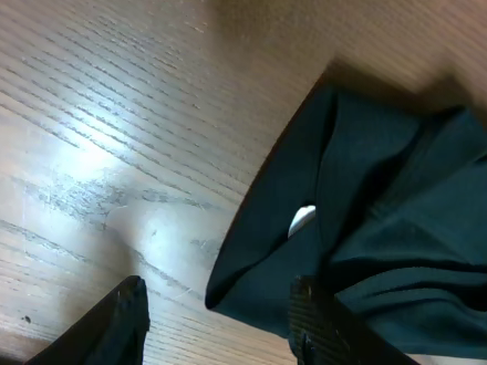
Input: What distance along the pointing axis separates the jaws from the dark fabric located at (436, 231) (cm)?
Output: 12.2
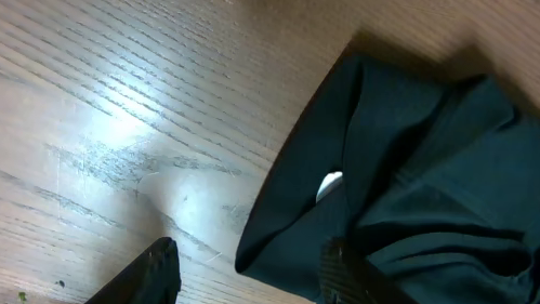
Input: What distance along the pointing axis separates the jaws from the dark fabric located at (460, 203) (cm)?
Output: 12.0
